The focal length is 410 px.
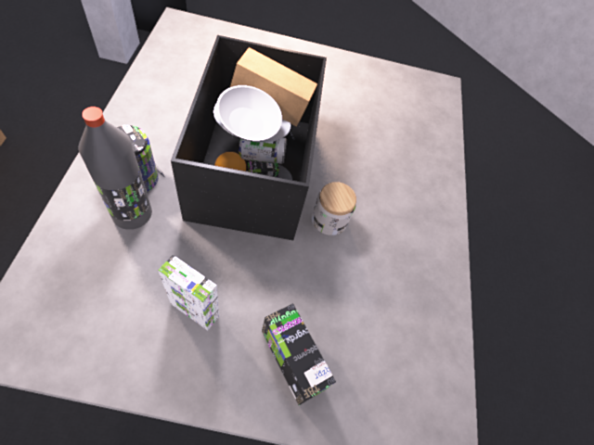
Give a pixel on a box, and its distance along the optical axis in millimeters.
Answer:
[190, 292], 679 millimeters

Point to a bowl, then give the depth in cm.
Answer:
(249, 113), 91.3 cm

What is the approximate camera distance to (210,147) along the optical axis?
1.052 meters

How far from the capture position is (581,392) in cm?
180.0

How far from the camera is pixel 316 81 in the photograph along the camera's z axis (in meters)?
1.016

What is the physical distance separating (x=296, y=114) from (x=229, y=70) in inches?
9.19

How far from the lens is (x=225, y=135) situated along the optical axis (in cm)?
107.9

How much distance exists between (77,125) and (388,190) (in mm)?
1811

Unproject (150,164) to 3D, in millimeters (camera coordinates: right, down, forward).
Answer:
(-324, -129, 905)

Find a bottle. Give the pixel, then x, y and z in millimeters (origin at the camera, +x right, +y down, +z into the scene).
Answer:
(114, 171), at (-327, -92, 734)

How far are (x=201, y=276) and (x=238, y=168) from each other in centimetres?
33.4

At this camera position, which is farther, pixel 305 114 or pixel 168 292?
pixel 305 114

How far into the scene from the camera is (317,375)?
714 mm

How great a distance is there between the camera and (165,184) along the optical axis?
983 mm

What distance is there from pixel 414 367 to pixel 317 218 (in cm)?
37.8

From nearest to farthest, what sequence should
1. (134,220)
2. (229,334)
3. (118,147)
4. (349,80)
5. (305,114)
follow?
(118,147) < (229,334) < (134,220) < (305,114) < (349,80)

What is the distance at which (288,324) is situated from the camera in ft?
2.468

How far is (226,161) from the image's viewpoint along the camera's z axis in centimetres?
94.0

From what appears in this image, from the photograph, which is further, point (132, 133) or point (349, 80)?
point (349, 80)

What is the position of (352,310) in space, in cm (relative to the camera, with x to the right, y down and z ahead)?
(12.0, 19.1, 88.8)
